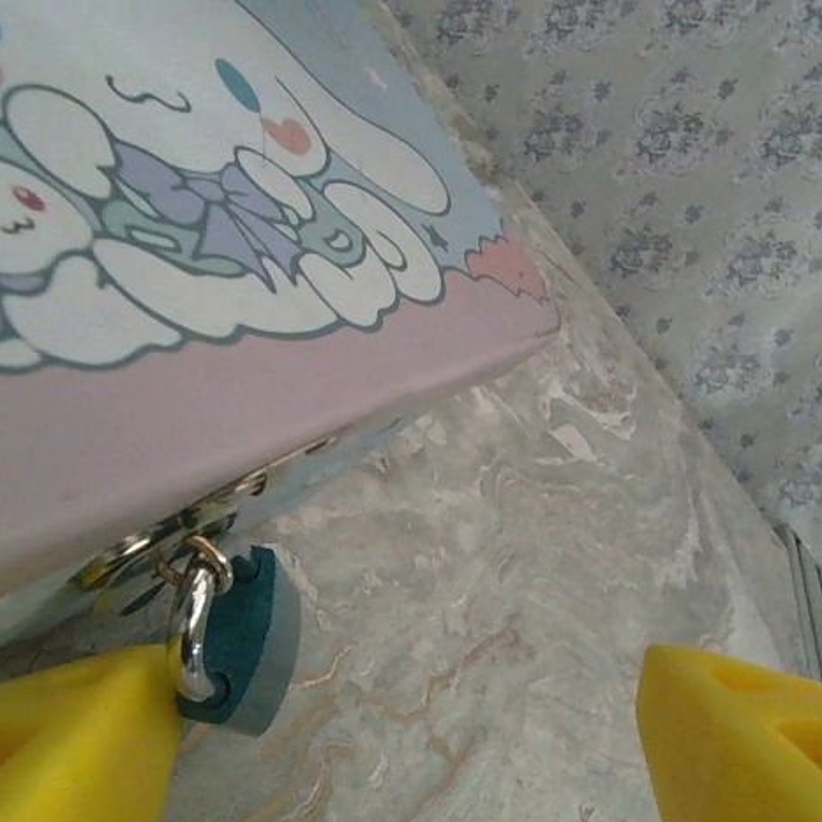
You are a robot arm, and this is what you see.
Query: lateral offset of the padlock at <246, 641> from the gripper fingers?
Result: left 1.9 cm
